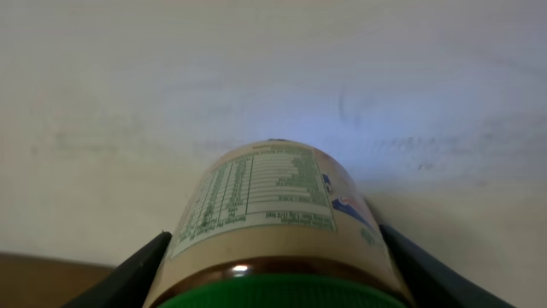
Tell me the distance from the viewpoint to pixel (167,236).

Pixel (167,236) sits about 3 inches away.

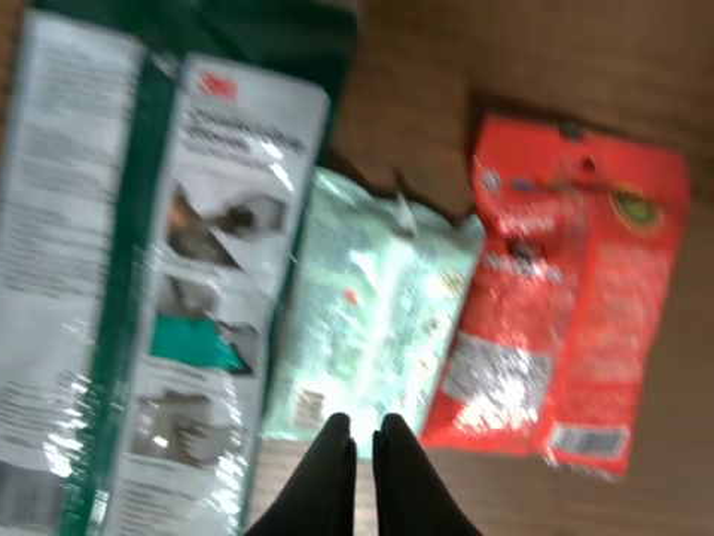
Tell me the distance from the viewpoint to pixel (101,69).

Pixel (101,69) sits about 8 inches away.

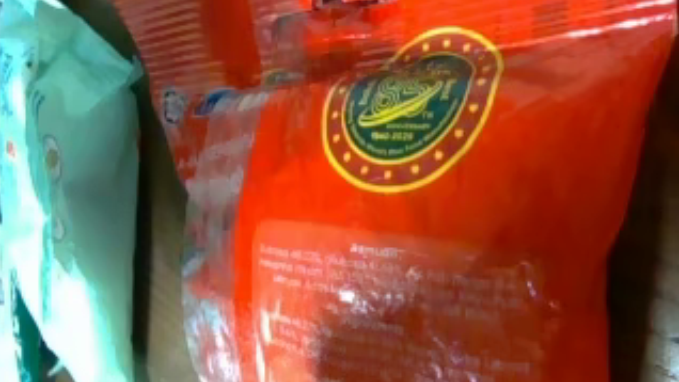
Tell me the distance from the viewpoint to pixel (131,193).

Pixel (131,193) sits about 8 inches away.

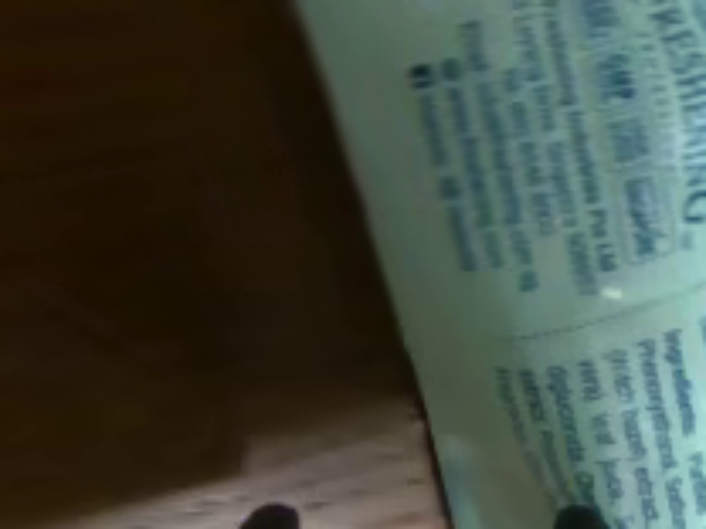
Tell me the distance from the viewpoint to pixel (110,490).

Pixel (110,490) sits about 4 inches away.

